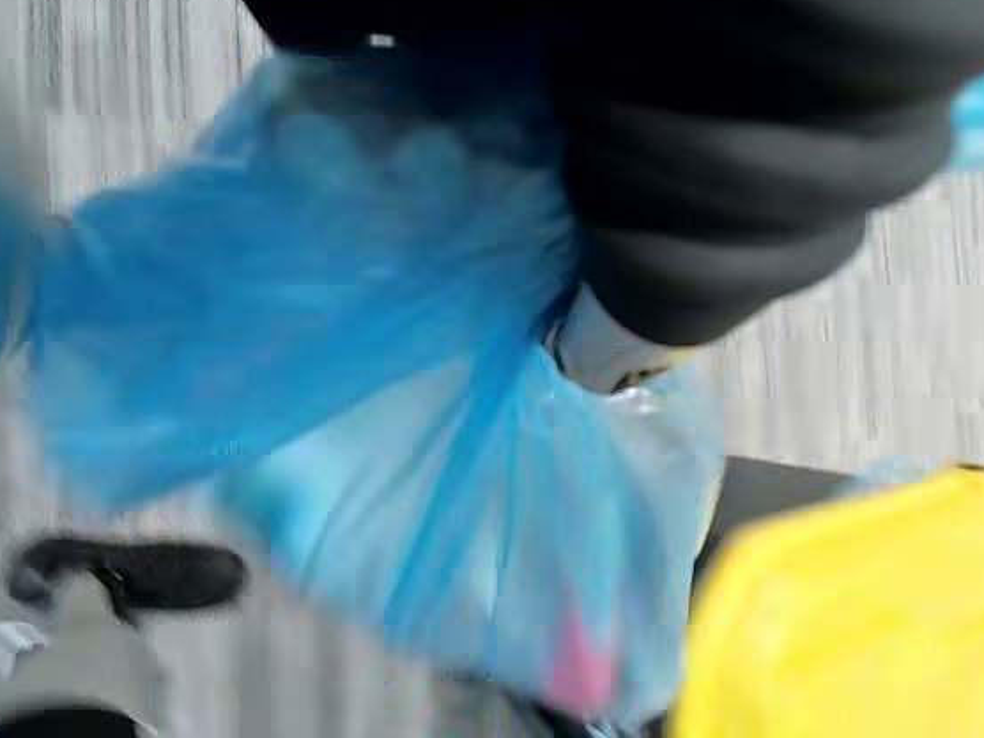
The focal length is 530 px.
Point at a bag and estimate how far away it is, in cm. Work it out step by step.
Location: (393, 317)
Edge pixels: (131, 188), (719, 472)
Size in pixels = √((719 - 131)² + (472 - 188)²) = 653 px
True size ≈ 14.0 cm
Depth = focal length · true size / size in pixels = 530 · 14.0 / 653 = 11.4 cm
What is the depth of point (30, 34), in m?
0.478
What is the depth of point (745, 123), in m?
0.051
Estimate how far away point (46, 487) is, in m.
0.509
